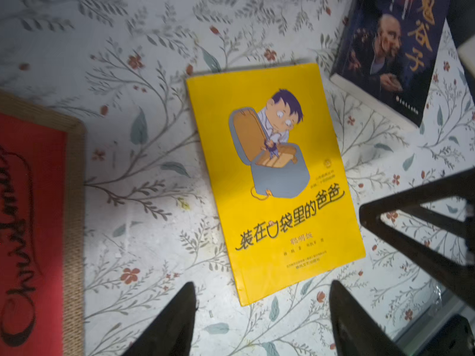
(1) Explaining to a person looking back at the camera: is the dark book at (x=384, y=63) on their left or right relative to the bright yellow paperback book at (x=275, y=167)?
Solution: left
(2) Would rotating the camera to the left push the dark book at (x=384, y=63) further from the centre of view?
Solution: yes
(3) In a Cartesian frame with y pointing up over the image, would subtracting the y of the dark book at (x=384, y=63) from the y of the bright yellow paperback book at (x=275, y=167) give a positive or negative number?
Solution: negative
